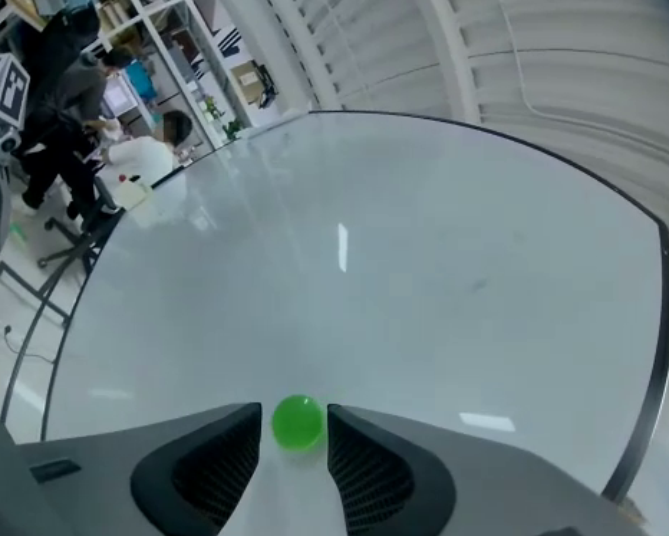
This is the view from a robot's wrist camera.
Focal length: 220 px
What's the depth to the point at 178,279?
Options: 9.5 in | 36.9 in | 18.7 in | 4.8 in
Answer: 9.5 in
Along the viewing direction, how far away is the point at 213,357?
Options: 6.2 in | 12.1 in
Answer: 6.2 in
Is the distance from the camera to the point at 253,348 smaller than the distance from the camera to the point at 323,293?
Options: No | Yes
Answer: Yes
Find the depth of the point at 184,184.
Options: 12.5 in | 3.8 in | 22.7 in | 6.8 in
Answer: 22.7 in
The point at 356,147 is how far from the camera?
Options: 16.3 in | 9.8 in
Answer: 16.3 in
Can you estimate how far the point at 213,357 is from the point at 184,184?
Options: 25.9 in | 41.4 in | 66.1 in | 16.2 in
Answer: 25.9 in
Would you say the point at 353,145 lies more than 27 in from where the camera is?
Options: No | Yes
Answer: No
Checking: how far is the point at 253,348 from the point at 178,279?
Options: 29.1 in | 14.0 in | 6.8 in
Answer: 6.8 in
